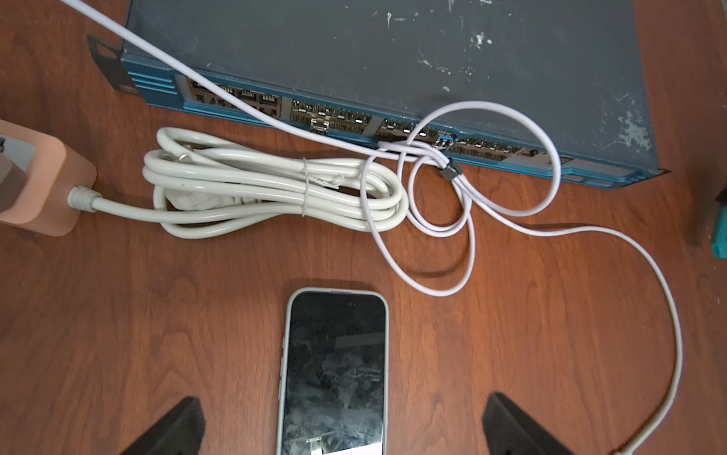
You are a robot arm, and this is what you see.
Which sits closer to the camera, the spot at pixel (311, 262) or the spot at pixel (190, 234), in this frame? spot at pixel (190, 234)
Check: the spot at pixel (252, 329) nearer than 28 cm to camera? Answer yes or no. yes
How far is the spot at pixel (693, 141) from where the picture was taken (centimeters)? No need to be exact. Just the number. 40
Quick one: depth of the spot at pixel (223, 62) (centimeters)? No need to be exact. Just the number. 18
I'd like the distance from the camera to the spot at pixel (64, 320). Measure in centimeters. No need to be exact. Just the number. 16
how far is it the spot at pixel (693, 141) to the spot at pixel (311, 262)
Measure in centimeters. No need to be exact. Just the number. 50
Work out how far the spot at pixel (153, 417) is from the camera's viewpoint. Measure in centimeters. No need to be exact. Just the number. 17
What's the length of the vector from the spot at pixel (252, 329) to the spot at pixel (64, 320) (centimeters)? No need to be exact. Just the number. 11
